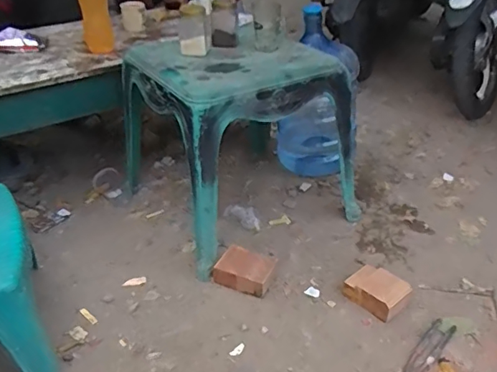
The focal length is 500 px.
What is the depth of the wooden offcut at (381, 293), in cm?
120.8
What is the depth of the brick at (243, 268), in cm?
125.5
